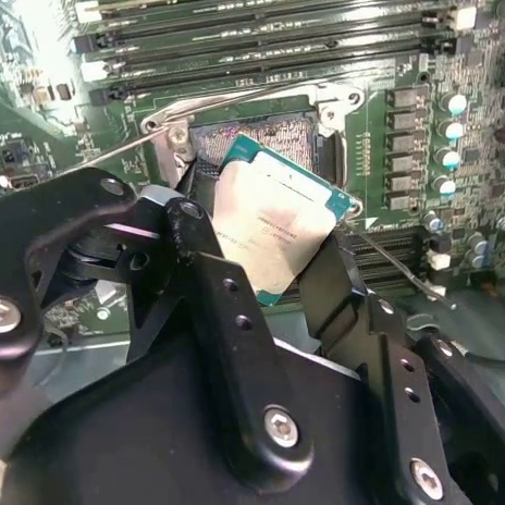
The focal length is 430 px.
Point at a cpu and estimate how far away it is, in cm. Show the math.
Position in the image: (276, 213)
Opposite edges: (221, 166), (314, 255)
Apparent size = sqrt((314 - 221)**2 + (255 - 166)**2) = 129 px
Physical size ~ 4.6 cm
Distance = focal length * physical size / apparent size = 430 * 4.6 / 129 = 15.3 cm
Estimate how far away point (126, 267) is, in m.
0.108
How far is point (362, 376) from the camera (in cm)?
9.8
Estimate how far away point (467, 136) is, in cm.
20.9
